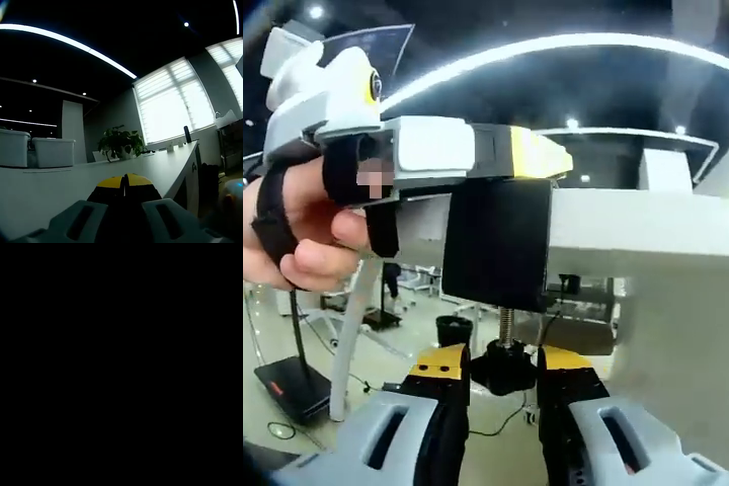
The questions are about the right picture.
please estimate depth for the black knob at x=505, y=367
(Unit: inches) 3.8 in from the camera.
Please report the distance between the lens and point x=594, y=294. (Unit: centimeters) Roughly 109.6 cm from the viewpoint.
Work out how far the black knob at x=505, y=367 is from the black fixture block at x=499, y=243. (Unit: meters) Roughly 0.065 m.
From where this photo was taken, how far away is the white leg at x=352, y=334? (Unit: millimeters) Roughly 556 mm.
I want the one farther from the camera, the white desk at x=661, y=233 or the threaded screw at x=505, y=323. The threaded screw is the more distant one.
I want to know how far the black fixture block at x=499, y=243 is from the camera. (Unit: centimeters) 8.7 cm.
